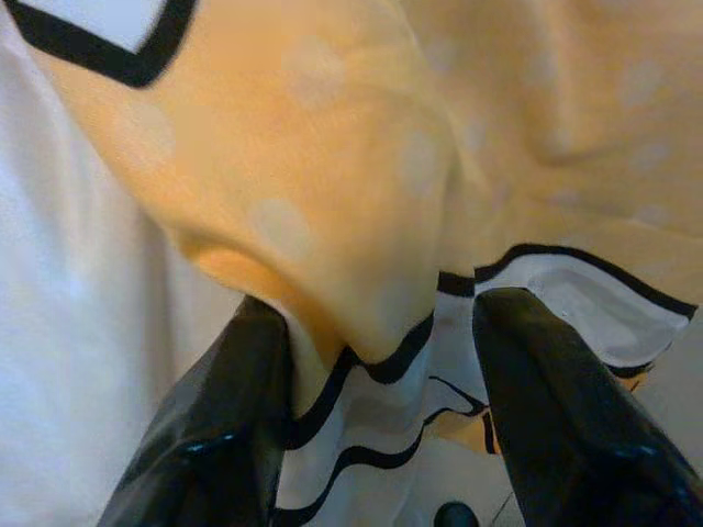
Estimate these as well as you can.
depth to point (438, 30)	85 millimeters.
depth to point (95, 60)	69 millimeters.
depth to point (202, 391)	65 millimeters.
depth to point (612, 281)	165 millimeters.
depth to point (347, 393)	92 millimeters.
